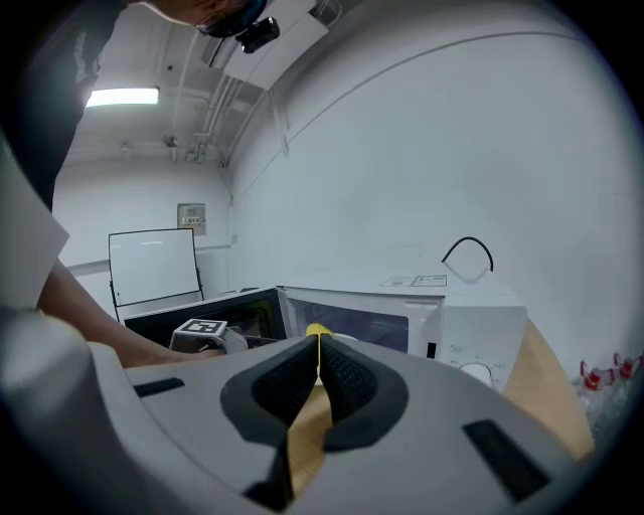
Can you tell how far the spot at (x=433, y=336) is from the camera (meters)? Maybe 0.135 meters.
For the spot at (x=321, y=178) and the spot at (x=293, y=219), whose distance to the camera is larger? The spot at (x=293, y=219) is the farther one.
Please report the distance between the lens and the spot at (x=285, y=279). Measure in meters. Its depth is about 1.302 meters.
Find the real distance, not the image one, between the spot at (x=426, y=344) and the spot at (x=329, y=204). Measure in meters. approx 0.867 meters
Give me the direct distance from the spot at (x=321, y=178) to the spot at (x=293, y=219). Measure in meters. That's roughly 0.384 meters.
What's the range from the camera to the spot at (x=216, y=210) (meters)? About 2.043 meters.
